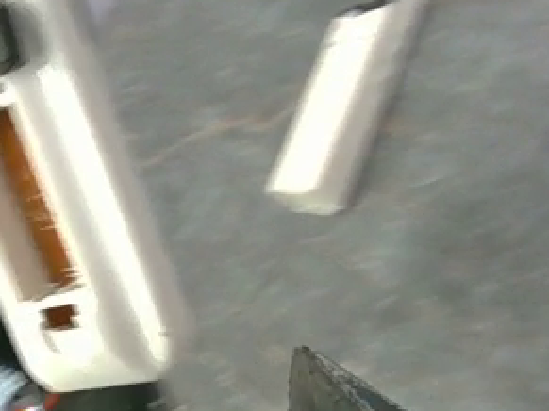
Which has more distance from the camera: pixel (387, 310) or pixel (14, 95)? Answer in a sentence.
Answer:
It's pixel (387, 310).
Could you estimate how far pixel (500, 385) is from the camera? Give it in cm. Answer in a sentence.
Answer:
It's about 32.3cm away.
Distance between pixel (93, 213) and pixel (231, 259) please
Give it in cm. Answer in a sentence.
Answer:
The distance is about 26.6cm.
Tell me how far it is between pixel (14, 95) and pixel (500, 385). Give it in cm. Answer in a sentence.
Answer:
I get 22.4cm.
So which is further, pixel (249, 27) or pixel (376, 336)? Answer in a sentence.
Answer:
The more distant is pixel (249, 27).
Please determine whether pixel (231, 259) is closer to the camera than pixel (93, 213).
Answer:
No
